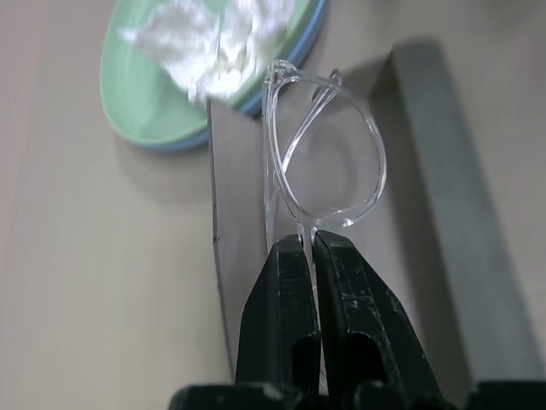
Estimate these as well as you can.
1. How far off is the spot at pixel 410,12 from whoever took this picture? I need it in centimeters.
16.5 cm
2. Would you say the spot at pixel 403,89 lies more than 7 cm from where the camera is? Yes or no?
yes
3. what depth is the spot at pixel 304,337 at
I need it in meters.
0.060 m
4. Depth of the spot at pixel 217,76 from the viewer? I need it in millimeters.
200 mm
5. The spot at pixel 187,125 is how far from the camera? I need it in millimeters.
217 mm
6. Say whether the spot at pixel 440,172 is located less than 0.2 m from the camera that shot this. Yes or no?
yes
